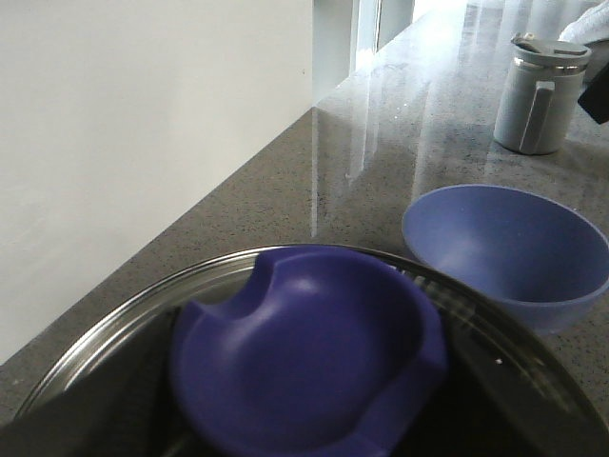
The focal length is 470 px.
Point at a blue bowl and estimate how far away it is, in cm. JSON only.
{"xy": [320, 362], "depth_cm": 11.0}
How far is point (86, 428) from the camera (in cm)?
7.3
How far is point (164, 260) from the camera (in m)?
0.425
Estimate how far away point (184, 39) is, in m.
0.433
